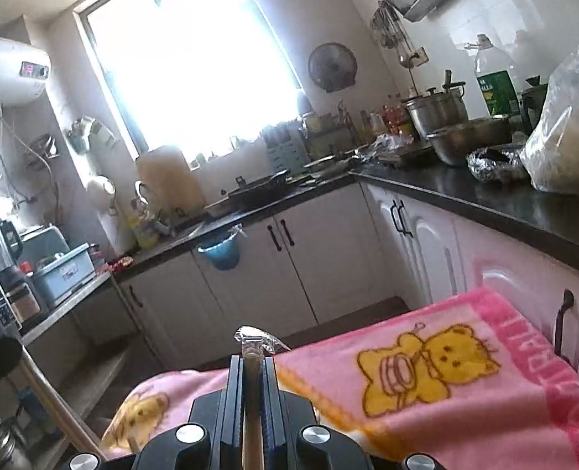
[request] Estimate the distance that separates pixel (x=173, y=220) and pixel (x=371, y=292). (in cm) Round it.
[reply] around 120 cm
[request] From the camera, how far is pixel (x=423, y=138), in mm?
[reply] around 1166 mm
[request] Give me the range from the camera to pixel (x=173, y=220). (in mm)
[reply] around 1953 mm
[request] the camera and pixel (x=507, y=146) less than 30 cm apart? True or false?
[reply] false
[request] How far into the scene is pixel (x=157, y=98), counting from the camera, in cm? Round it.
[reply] around 198 cm
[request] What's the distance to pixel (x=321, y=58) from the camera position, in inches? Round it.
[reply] around 72 in
